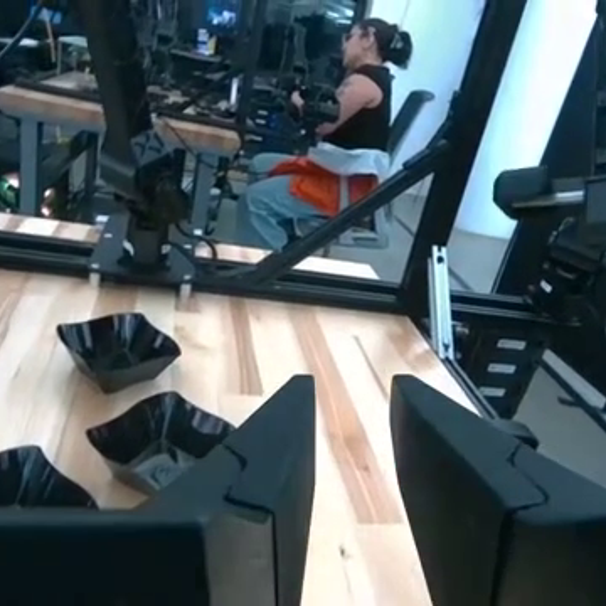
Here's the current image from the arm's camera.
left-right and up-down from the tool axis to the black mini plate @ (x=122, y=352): 186 mm left, then 159 mm down
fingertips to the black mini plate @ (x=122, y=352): 447 mm
